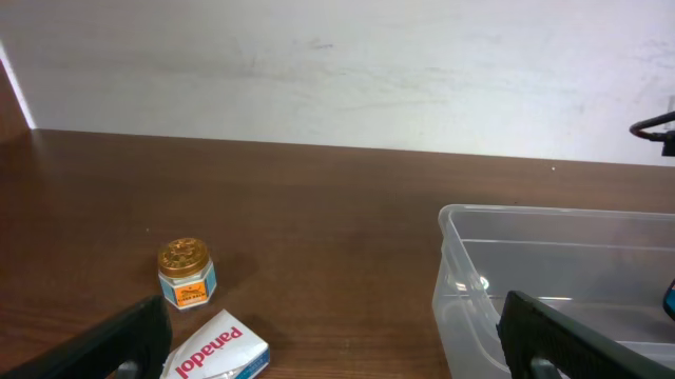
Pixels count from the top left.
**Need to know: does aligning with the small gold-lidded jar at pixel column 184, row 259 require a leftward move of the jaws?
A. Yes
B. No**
A

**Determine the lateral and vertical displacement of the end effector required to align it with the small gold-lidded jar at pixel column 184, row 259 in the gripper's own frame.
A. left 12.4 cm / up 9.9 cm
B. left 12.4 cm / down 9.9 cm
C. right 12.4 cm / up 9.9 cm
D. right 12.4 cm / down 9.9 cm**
B

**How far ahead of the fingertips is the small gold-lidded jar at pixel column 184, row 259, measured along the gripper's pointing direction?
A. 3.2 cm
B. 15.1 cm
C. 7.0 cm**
B

